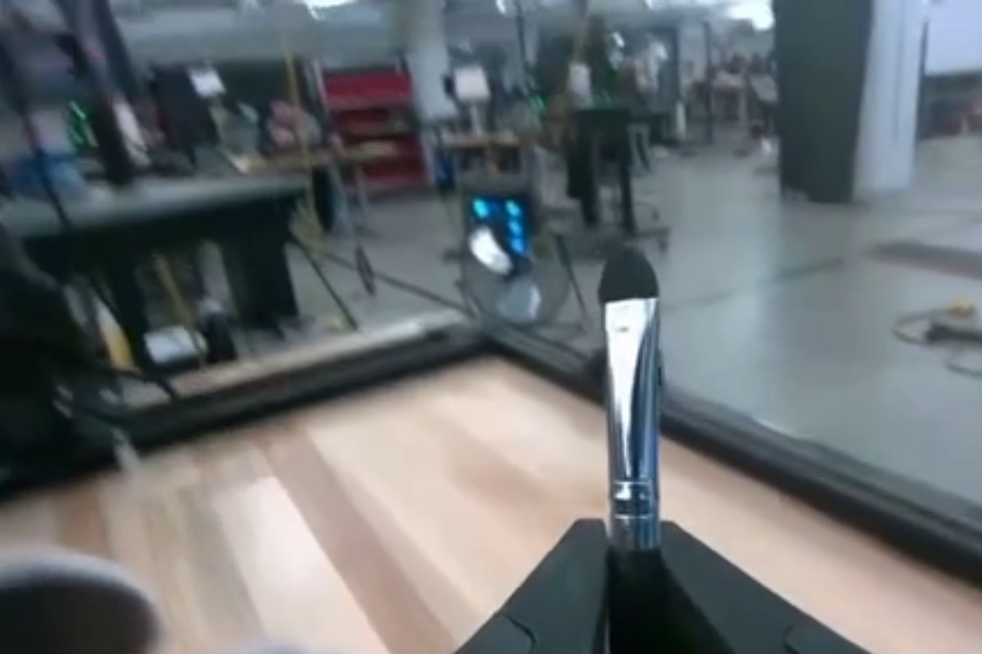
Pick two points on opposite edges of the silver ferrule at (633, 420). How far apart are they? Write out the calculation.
True span ≈ 3.1 cm
Edges: (631, 301), (636, 549)
Span in pixels = √((636 - 631)² + (549 - 301)²) = 248 px
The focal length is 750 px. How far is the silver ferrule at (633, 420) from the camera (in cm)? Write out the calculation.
Depth = focal length · true span / span in pixels = 750 · 3.1 / 248 = 9.4 cm
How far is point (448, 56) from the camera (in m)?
4.810
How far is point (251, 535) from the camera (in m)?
0.432
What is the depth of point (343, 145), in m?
4.883
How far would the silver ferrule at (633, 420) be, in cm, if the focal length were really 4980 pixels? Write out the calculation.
Depth = focal length · true span / span in pixels = 4980 · 3.1 / 248 = 62.2 cm
